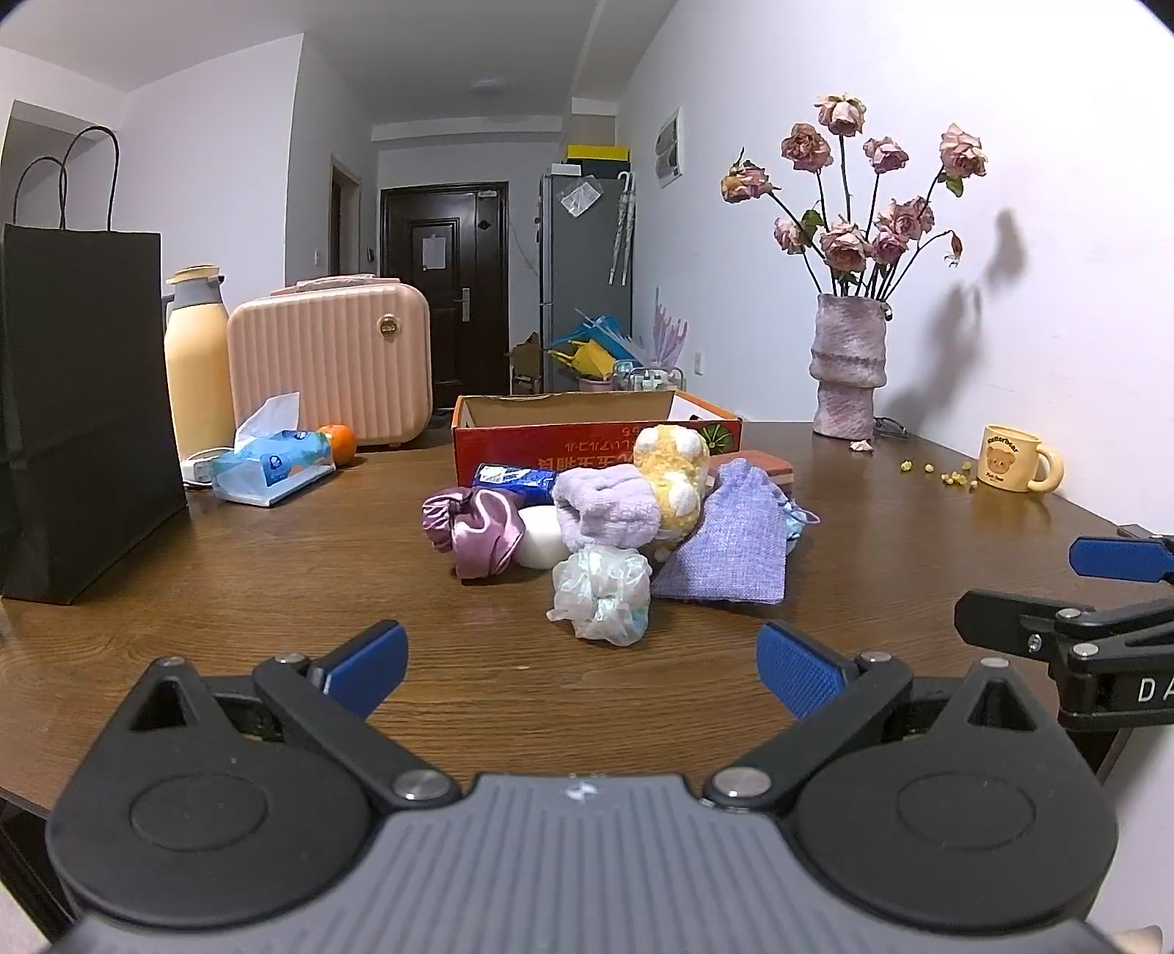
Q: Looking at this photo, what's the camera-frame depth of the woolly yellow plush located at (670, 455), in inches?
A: The camera is 16.3 in from the woolly yellow plush located at (670, 455).
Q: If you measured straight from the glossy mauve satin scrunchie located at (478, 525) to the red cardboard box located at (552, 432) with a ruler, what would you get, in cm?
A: Somewhere around 20.9 cm.
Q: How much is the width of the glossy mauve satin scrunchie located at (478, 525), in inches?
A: Somewhere near 2.8 in.
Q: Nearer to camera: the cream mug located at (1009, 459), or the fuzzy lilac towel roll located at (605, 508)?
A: The closer one is the fuzzy lilac towel roll.
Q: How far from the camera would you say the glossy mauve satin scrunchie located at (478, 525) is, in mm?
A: 394 mm or so.
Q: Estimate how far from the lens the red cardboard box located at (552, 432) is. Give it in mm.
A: Close to 579 mm.
